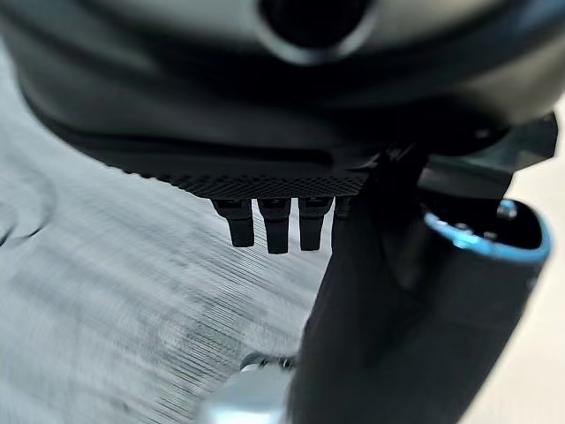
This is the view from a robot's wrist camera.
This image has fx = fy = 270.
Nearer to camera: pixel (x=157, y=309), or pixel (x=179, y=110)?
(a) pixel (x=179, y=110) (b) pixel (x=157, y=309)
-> (a) pixel (x=179, y=110)
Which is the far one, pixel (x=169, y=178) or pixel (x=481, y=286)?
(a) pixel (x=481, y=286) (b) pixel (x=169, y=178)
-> (b) pixel (x=169, y=178)
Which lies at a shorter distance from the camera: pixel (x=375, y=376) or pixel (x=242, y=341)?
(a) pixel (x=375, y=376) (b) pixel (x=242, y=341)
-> (a) pixel (x=375, y=376)
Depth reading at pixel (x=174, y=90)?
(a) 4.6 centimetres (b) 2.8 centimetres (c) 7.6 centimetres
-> (a) 4.6 centimetres
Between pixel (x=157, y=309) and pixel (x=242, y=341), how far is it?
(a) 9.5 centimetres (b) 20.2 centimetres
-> (b) 20.2 centimetres
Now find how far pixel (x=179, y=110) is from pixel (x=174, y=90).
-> 0.4 centimetres
